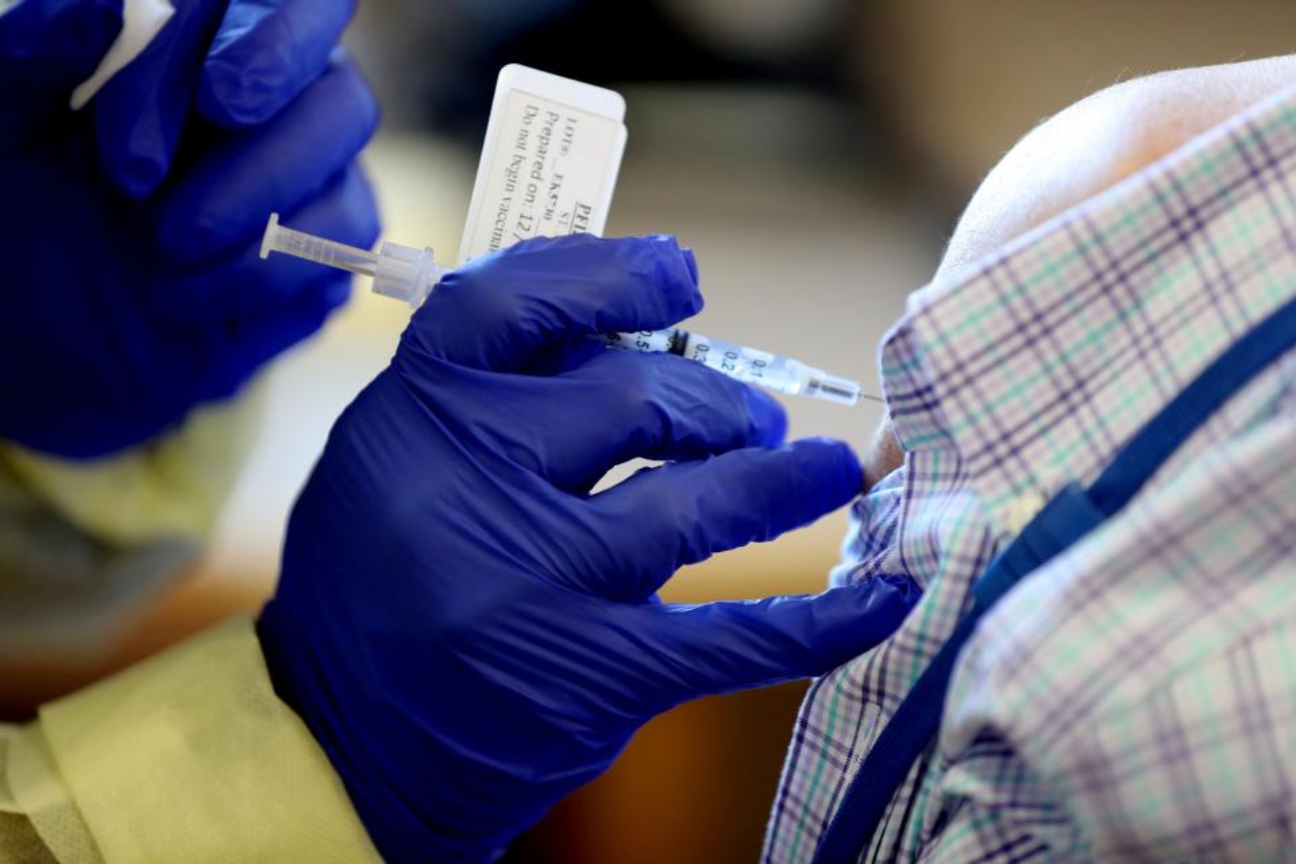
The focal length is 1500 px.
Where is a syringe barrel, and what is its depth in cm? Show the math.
Pixel: (744, 365)
Edges: (609, 335), (857, 394)
Apparent size = sqrt((857 - 609)^2 + (394 - 335)^2) = 255 px
True size ≈ 4.5 cm
Depth = focal length * true size / apparent size = 1500 * 4.5 / 255 = 26.5 cm
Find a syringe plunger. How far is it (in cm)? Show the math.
Pixel: (378, 265)
Edges: (265, 235), (438, 281)
Apparent size = sqrt((438 - 265)^2 + (281 - 235)^2) = 179 px
True size ≈ 3.1 cm
Depth = focal length * true size / apparent size = 1500 * 3.1 / 179 = 26.0 cm
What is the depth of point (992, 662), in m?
0.185
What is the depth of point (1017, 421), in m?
0.199
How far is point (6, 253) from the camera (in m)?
0.317
